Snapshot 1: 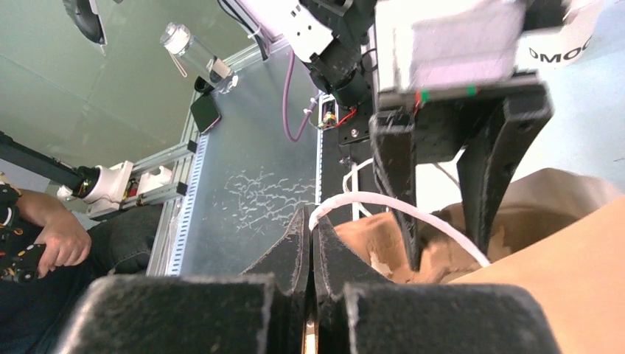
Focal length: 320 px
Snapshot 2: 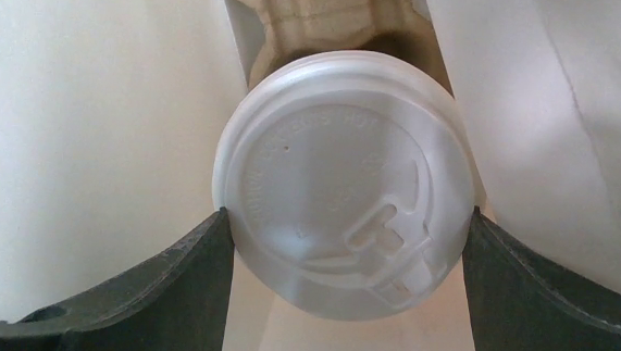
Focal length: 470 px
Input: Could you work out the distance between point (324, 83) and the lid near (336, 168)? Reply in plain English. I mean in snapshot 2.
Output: Roughly 27 millimeters.
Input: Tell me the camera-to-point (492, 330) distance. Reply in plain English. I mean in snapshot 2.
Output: Looks like 113 millimeters.
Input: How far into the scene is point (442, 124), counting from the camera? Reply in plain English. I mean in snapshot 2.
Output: I'd say 129 millimeters.
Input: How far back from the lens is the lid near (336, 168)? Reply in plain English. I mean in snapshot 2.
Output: That's 141 millimeters.
